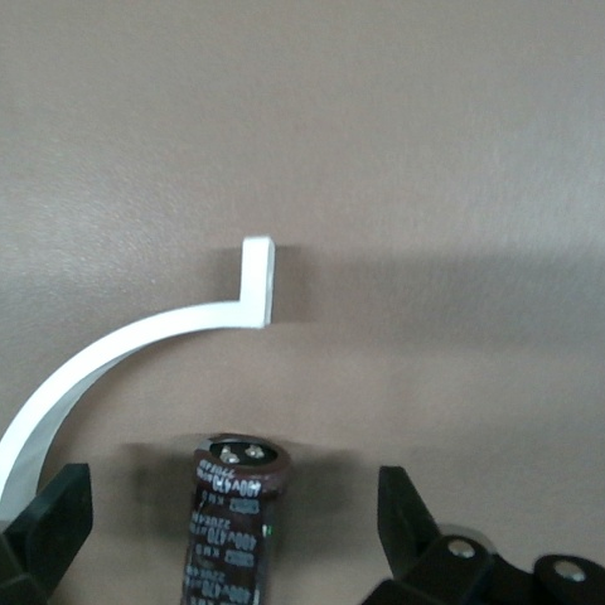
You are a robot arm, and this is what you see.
1. relative to the white curved strip, is the capacitor left or right in the picture?
right
2. In which vertical direction, as seen in the image, should the gripper move to get farther from the white curved strip?
down
